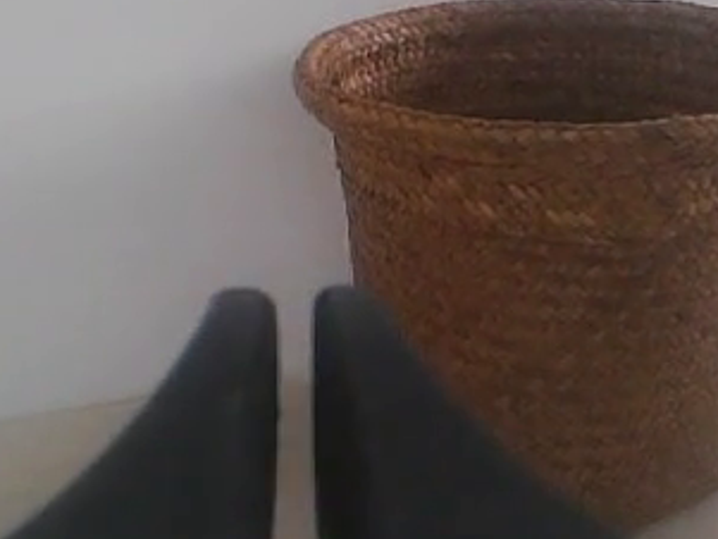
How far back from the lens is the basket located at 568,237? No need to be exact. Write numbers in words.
fifty-one centimetres
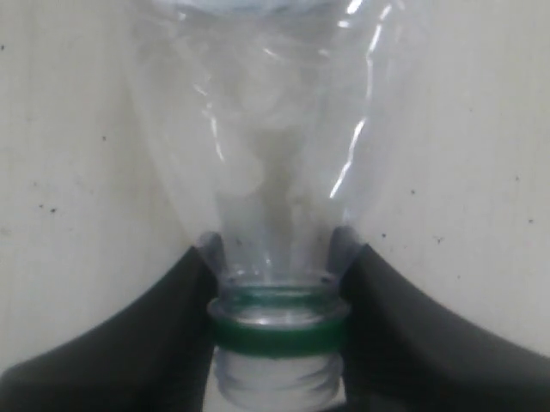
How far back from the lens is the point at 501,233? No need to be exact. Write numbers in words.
thirteen centimetres
